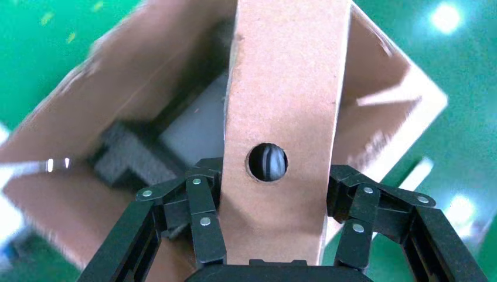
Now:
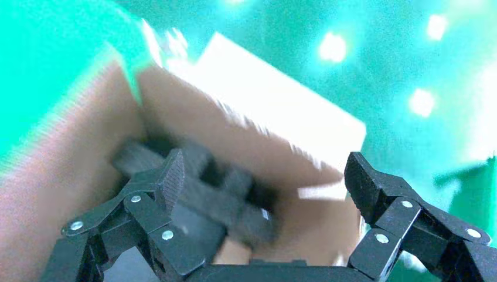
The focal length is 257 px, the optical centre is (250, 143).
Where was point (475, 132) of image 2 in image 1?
out of view
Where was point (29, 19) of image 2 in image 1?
out of view
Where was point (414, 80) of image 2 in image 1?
out of view
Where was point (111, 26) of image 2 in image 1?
out of view
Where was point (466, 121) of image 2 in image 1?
out of view
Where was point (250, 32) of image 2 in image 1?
out of view
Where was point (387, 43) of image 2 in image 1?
out of view
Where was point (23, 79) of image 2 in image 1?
out of view
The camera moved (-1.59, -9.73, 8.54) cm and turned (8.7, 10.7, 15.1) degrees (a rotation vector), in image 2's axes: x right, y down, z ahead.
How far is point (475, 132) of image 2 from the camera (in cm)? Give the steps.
Match in image 1: out of view, so can't triangulate
Estimated depth ≈ 57.8 cm
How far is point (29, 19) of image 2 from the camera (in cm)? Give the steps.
Match in image 1: out of view, so can't triangulate
Estimated depth ≈ 38.5 cm
